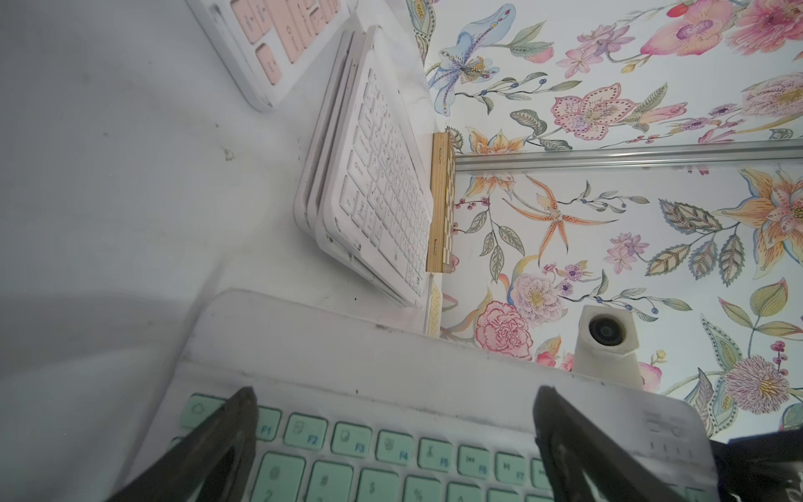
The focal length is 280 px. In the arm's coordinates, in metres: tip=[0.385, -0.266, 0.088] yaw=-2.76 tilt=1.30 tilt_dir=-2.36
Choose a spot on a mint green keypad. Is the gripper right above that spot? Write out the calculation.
Mint green keypad: at (305, 433)
Where the gripper would land: (225, 370)
Error right in the picture ≈ -0.010 m (measured parallel to the ground, though from here the point appears right of the landing spot)
Error up in the picture ≈ -0.009 m
Picture right, in the arm's axes = (cos(yaw), sin(yaw)) = (cos(-2.76), sin(-2.76)) = (-0.928, -0.372)
Picture up, in the arm's axes = (-sin(yaw), cos(yaw)) = (0.372, -0.928)
Move = error right × picture right + error up × picture up = -0.010 × (-0.928, -0.372) + (-0.009) × (0.372, -0.928) = (0.006, 0.012) m
New position = tip + move = (0.385, -0.266) + (0.006, 0.012) = (0.391, -0.254) m
Distance to move = √(0.006² + 0.012²) = 0.013 m
Lined up (within 0.02 m)? 0.013 < 0.02, so yes
